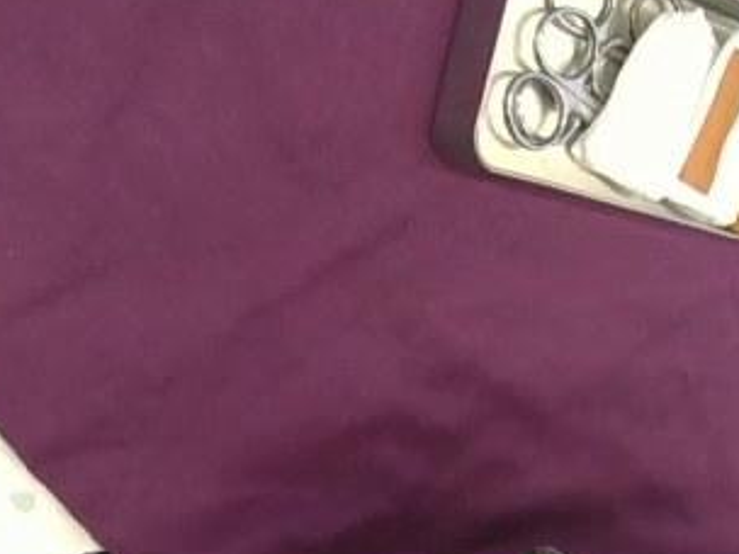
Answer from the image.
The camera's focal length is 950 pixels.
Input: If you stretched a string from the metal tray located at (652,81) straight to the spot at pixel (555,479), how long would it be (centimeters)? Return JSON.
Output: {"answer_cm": 18.0}
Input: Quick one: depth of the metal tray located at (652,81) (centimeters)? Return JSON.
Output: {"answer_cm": 38.4}
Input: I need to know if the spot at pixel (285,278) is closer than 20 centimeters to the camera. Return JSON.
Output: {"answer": false}
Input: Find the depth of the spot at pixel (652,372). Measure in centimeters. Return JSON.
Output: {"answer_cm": 44.7}
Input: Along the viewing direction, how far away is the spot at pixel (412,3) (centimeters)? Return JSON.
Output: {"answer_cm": 34.3}
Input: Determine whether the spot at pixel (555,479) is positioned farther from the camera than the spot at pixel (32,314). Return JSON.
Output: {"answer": true}
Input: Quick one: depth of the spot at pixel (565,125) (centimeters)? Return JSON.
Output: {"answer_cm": 38.6}
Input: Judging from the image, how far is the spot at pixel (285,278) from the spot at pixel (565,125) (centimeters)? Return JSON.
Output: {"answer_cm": 13.0}
